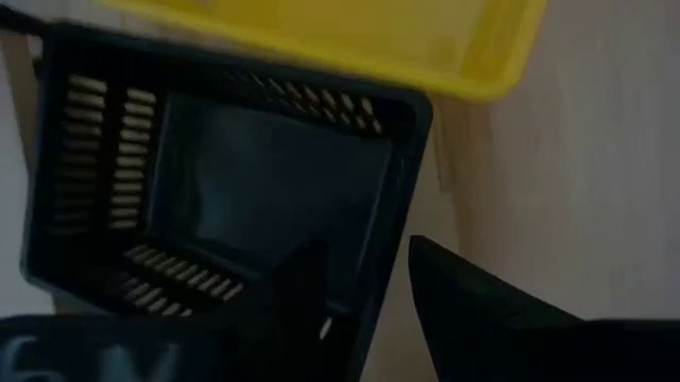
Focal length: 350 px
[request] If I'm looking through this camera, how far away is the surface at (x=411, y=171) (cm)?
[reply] 11.0 centimetres
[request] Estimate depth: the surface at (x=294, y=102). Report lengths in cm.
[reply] 14.9 centimetres
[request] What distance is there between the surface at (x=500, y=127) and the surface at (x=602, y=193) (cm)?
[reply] 5.9 centimetres
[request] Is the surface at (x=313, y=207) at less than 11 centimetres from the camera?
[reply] no
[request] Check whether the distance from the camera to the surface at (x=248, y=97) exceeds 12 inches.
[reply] no
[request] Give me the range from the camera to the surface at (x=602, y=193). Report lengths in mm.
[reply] 169 millimetres
